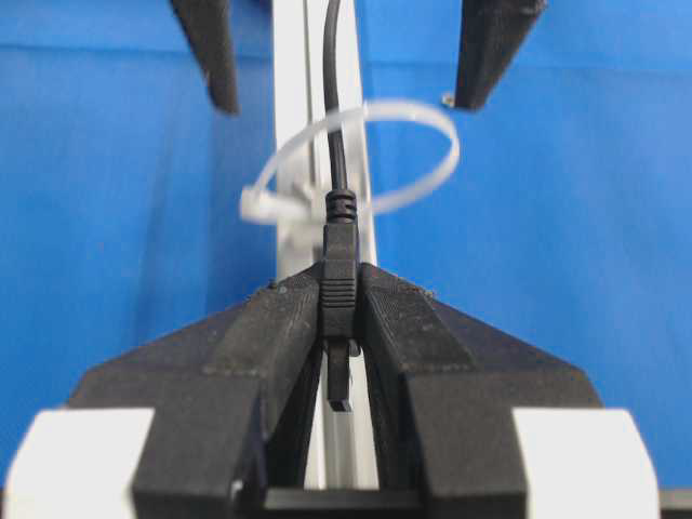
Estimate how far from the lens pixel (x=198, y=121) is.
25.1 cm
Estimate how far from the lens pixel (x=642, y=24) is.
29.4 cm
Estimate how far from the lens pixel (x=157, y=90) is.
25.8 cm
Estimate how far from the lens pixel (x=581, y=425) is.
6.6 cm
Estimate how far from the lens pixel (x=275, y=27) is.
23.6 cm
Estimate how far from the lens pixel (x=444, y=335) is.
9.3 cm
